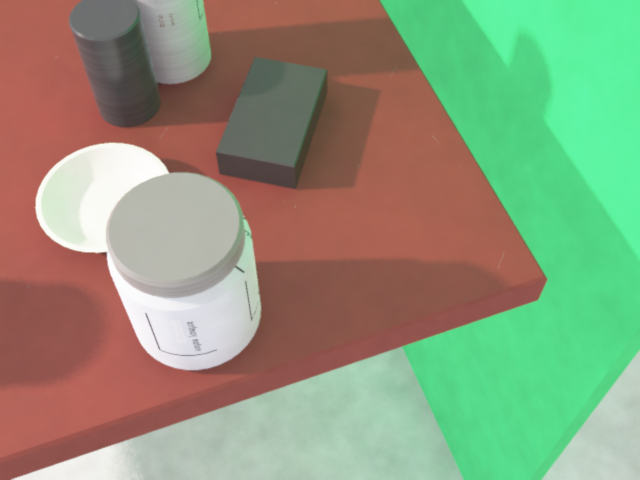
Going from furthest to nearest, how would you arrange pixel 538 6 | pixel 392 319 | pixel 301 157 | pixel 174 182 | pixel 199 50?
pixel 538 6
pixel 199 50
pixel 301 157
pixel 392 319
pixel 174 182

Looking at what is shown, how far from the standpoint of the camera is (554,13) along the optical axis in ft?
1.902

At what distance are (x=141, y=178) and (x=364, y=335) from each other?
0.177 meters

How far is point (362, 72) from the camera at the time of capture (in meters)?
0.578

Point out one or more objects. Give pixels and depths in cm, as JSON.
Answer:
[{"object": "bowl", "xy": [90, 192], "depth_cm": 51.5}, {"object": "cylinder", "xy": [116, 60], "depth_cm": 49.8}]

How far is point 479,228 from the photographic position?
504 millimetres

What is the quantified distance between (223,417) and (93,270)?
0.772 meters

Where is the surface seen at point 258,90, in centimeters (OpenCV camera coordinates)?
(-4.1, -9.9, 53.6)

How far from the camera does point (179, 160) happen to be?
534 millimetres

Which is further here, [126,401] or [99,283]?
[99,283]

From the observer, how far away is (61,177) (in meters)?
0.510

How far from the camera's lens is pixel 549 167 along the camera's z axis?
2.143 feet

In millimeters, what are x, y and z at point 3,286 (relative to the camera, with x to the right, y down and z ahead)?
(-188, 28, 482)

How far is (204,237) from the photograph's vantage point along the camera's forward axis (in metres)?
0.387

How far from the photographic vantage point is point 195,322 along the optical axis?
0.401 m

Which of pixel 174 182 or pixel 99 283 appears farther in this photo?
pixel 99 283

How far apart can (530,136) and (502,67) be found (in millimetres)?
64
